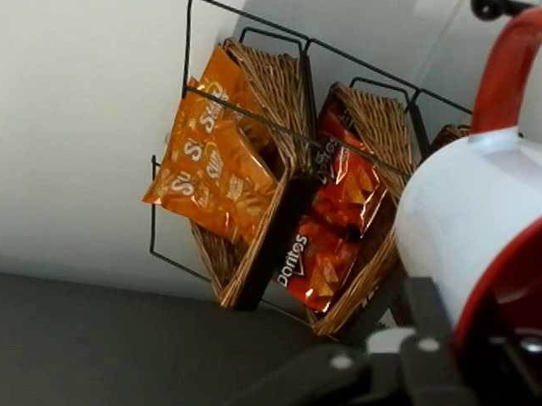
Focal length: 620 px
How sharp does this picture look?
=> Somewhat soft and grainy.
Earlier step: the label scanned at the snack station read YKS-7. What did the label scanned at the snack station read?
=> The scanned label read YKS-7.
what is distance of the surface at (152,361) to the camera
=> Approximately 1132 mm.
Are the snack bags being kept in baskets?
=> Yes, in woven baskets.
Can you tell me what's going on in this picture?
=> A tilted view shows a white mug with a red handle and interior close to the camera, near a wire rack of wicker baskets holding orange and red snack bags.
